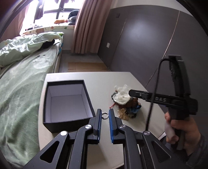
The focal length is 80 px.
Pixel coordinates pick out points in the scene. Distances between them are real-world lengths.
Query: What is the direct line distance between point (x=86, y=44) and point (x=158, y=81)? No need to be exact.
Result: I'd say 144 centimeters.
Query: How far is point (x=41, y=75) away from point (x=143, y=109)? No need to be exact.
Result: About 43 centimeters.
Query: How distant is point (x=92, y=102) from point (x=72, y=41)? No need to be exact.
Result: I get 157 centimeters.
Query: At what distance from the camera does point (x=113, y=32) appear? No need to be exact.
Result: 107 centimeters or so.
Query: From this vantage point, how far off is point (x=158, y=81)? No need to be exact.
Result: Roughly 59 centimeters from the viewpoint.
